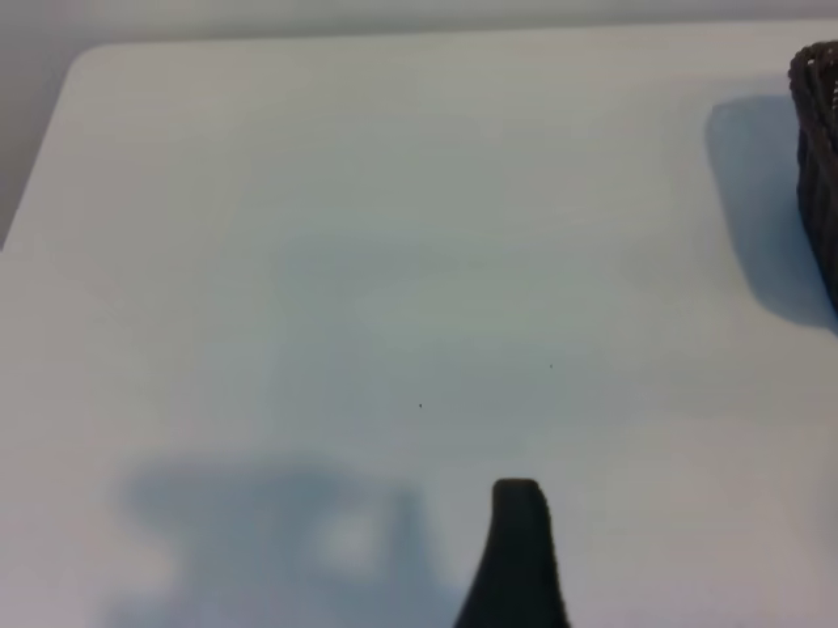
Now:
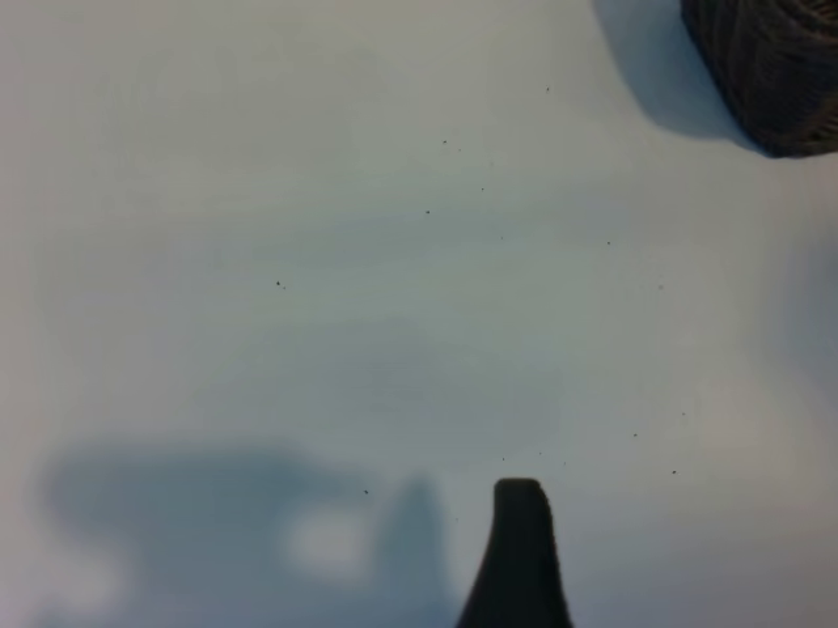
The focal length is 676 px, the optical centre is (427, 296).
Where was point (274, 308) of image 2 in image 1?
[392, 434]
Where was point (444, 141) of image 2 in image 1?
[541, 310]
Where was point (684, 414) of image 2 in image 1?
[710, 578]
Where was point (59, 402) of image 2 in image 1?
[229, 487]
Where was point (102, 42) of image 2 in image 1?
[284, 193]
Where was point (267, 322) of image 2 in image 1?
[386, 446]
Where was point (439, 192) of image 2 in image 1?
[531, 354]
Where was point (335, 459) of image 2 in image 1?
[426, 568]
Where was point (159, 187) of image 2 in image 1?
[315, 321]
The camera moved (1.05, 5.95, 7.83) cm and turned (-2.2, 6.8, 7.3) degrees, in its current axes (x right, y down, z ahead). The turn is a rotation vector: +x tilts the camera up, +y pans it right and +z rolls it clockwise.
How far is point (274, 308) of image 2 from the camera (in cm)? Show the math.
Match in image 1: (392, 434)
Lens distortion: small
With the camera's turn undone = (392, 434) rotated by (2.2, -6.8, -7.3) degrees = (328, 417)
Disparity in y = 417 - 308 = 109 px
Pixels from centre = 417 - 296 = 121 px
Depth = (focal length × move down - pixels from centre × move ahead) / disparity = (676 × 5.95 - 121 × 7.83) / 109 = (4022.2 - 947.43) / 109 = 3074.77 / 109 = 28.2 cm
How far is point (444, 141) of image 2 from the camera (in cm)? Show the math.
Match in image 1: (541, 310)
Lens distortion: small
With the camera's turn undone = (541, 310) rotated by (2.2, -6.8, -7.3) degrees = (459, 275)
Disparity in y = 275 - 141 = 134 px
Pixels from centre = 275 - 296 = -21 px
Depth = (focal length × move down - pixels from centre × move ahead) / disparity = (676 × 5.95 - (-21) × 7.83) / 134 = (4022.2 - (-164.43)) / 134 = 4186.63 / 134 = 31.2 cm
